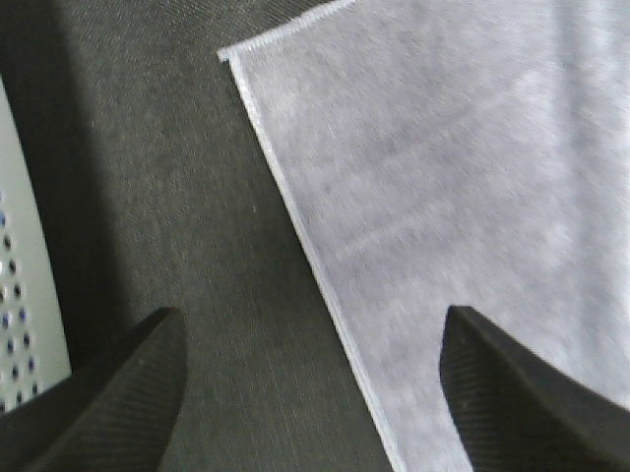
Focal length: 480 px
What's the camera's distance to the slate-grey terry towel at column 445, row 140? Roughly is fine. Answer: 231 millimetres
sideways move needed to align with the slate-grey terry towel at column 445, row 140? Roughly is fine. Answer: right by 65 millimetres
